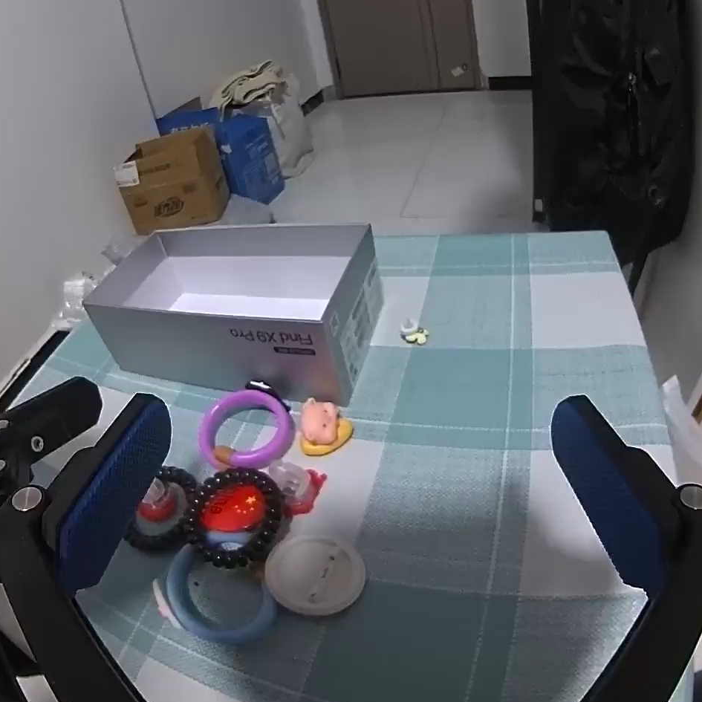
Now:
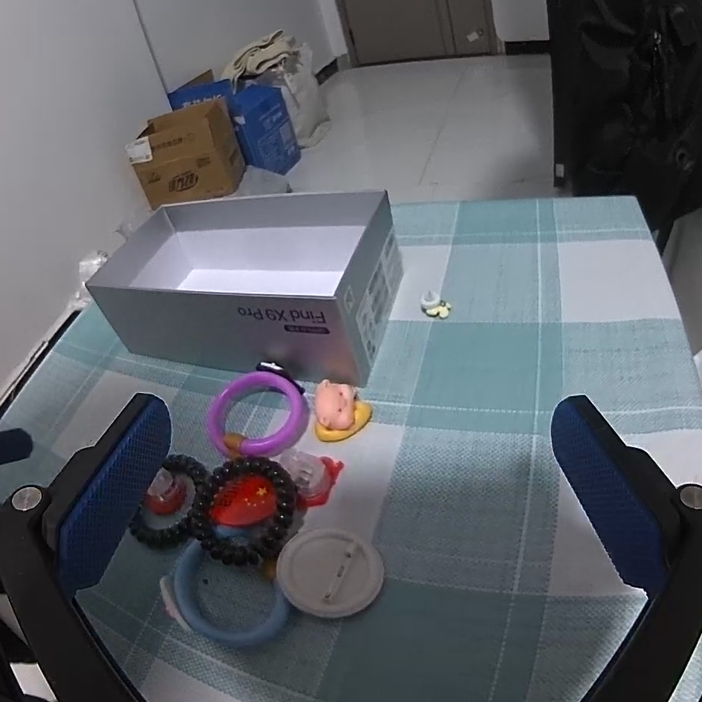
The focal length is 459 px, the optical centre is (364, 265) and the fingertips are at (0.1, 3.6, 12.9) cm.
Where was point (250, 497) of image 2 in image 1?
[240, 504]
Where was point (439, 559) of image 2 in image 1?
[417, 562]
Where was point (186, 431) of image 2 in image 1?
[178, 444]
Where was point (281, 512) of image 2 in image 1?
[269, 517]
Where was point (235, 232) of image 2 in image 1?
[226, 258]
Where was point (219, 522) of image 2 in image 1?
[210, 528]
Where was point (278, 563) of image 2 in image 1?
[266, 566]
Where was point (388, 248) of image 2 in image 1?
[371, 278]
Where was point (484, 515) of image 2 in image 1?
[459, 521]
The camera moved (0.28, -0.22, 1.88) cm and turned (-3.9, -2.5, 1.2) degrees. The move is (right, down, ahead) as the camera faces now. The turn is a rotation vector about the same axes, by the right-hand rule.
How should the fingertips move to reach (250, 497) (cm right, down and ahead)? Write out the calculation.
Same point in image 1: (240, 504)
Lens distortion: too large to triangulate
Depth ≈ 18.1 cm
Right of the camera ≈ -5.1 cm
Down from the camera ≈ 10.3 cm
From the fingertips = (right, down, depth) - fingertips = (-5.1, 10.3, 18.1) - (0.1, 3.6, 12.9) = (-5.2, 6.7, 5.2) cm
Between the fingers? no
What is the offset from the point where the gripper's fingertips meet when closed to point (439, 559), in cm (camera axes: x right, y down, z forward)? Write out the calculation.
Same point in image 1: (417, 562)
Lens distortion: significant, but it mostly cancels in the depth
With the camera's turn undone = (417, 562) rotated by (3.9, 2.5, -1.2) degrees = (441, 520)
Shift in y = 520 - 559 = -39 px
Pixels from centre = 520 - 265 = 255 px
Depth = (focal length * move down - pixels from centre * move ahead) / shift = (459 * (-0.22) - 255 * 1.88) / (-39) = (-100.98 - 479.4) / (-39) = -580.38 / (-39) = 14.9 cm
Right of the camera ≈ 2.9 cm
Down from the camera ≈ 11.3 cm
From the fingertips = (right, down, depth) - fingertips = (2.9, 11.3, 14.9) - (0.1, 3.6, 12.9) = (2.8, 7.7, 2.0) cm
Between the fingers? no
